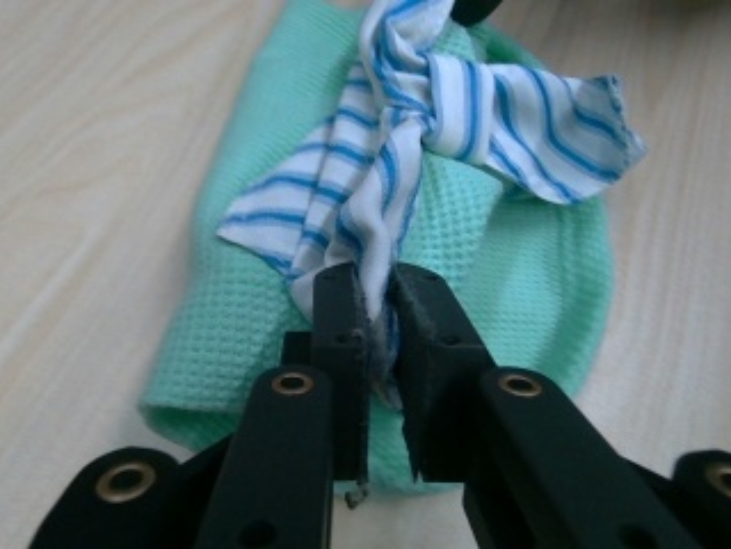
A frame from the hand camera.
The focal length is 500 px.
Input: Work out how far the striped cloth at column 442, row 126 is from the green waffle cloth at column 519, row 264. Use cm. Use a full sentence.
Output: Measured point to point, the striped cloth at column 442, row 126 and the green waffle cloth at column 519, row 264 are 4.7 cm apart.
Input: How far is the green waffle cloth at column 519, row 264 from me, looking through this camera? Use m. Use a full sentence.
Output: In camera coordinates, the green waffle cloth at column 519, row 264 has a depth of 0.149 m.
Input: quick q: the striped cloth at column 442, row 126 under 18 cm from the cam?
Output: Yep.
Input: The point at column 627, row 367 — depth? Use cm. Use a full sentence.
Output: The point at column 627, row 367 has a depth from the camera of 14.9 cm.
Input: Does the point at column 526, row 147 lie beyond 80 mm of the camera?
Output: Yep.
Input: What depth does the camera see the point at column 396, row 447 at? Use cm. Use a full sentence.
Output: The estimated depth of the point at column 396, row 447 from the camera is 10.5 cm.
